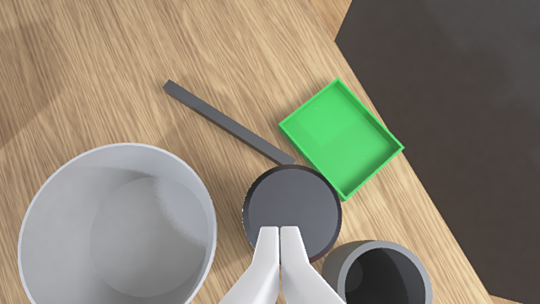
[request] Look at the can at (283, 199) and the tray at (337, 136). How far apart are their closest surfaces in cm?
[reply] 3.0
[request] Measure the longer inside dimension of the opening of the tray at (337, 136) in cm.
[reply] 9.9
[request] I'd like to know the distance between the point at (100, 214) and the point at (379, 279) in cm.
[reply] 26.9
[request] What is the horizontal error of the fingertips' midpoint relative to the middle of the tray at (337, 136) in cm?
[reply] 12.9
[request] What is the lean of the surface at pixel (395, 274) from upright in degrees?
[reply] 4
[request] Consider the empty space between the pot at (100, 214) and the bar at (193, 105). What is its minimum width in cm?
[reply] 6.4
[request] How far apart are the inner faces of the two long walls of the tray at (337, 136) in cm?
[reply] 8.1
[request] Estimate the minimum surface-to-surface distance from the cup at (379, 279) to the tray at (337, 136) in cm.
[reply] 4.2
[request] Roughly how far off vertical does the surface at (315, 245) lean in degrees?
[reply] 90
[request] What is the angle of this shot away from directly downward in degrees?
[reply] 14
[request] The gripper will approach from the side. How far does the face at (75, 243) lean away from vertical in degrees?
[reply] 15
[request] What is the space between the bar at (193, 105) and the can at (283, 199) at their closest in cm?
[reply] 1.8
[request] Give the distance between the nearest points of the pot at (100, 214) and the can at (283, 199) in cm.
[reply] 2.1
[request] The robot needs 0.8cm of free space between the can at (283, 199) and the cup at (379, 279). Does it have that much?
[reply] yes
